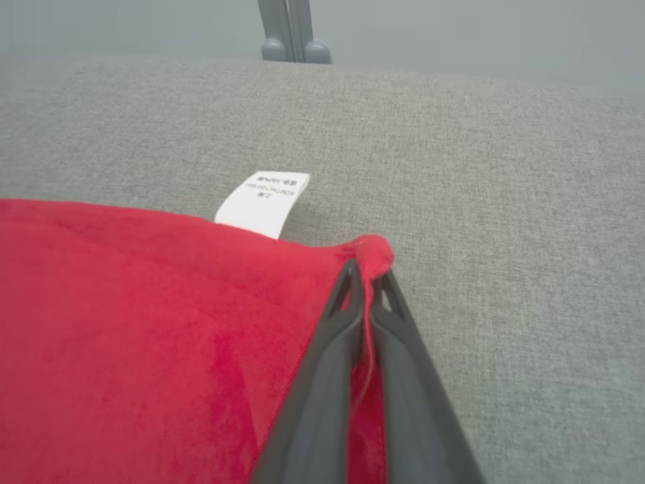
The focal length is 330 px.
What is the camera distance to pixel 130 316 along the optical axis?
133 mm

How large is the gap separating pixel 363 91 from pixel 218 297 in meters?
0.16

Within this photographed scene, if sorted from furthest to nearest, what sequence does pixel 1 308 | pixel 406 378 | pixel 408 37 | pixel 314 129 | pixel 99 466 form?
pixel 408 37, pixel 314 129, pixel 1 308, pixel 99 466, pixel 406 378

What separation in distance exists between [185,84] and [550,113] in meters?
0.24

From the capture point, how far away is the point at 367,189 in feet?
0.54

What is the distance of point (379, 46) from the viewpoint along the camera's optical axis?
48.1 cm

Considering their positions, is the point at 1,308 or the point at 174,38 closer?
the point at 1,308

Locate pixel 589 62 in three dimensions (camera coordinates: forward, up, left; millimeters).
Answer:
(426, 255, -377)

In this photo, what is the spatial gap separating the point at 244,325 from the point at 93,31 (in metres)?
0.68

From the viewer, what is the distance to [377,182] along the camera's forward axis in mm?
169

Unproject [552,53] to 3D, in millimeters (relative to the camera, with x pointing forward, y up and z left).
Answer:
(429, 265, -322)

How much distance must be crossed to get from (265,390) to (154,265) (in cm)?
7.1

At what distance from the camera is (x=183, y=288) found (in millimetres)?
137

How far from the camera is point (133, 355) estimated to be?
0.12 m

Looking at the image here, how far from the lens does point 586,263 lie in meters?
0.14

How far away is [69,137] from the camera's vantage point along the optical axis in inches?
7.92

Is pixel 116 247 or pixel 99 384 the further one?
pixel 116 247

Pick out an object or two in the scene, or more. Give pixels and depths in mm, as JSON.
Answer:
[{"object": "label", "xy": [264, 201], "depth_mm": 140}]
